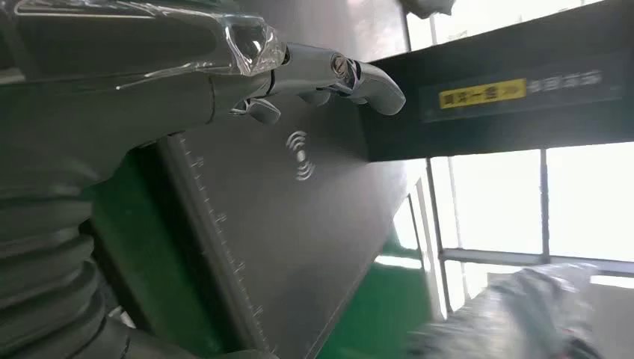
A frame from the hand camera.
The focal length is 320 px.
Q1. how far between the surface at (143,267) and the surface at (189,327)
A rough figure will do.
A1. ~2 inches

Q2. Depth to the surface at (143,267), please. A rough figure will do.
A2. Its depth is about 8 inches.

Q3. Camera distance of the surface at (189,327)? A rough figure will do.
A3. It's about 9 inches away.

